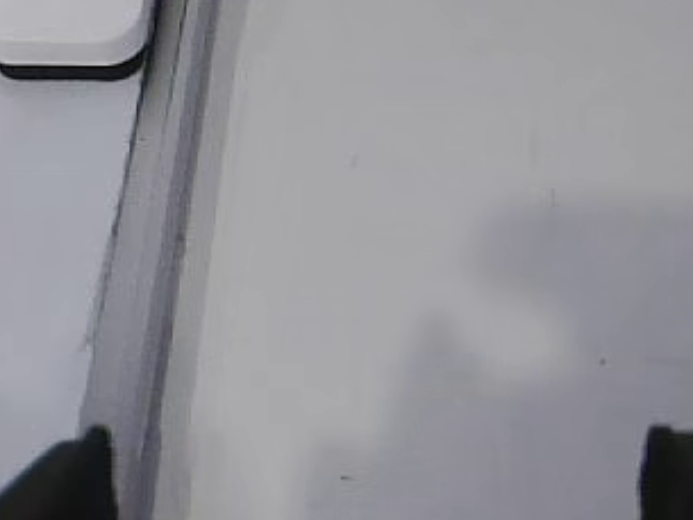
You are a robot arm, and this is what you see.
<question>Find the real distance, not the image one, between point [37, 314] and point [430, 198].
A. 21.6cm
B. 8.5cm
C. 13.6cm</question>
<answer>C</answer>
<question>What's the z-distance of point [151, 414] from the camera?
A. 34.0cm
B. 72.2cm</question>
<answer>A</answer>
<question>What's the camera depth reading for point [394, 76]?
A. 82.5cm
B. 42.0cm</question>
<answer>B</answer>
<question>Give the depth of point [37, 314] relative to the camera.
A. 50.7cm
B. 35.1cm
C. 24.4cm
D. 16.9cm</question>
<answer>B</answer>
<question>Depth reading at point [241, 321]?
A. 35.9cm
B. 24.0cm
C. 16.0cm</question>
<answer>A</answer>
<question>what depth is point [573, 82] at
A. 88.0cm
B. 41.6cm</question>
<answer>B</answer>
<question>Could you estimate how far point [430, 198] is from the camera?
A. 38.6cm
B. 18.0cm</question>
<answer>A</answer>
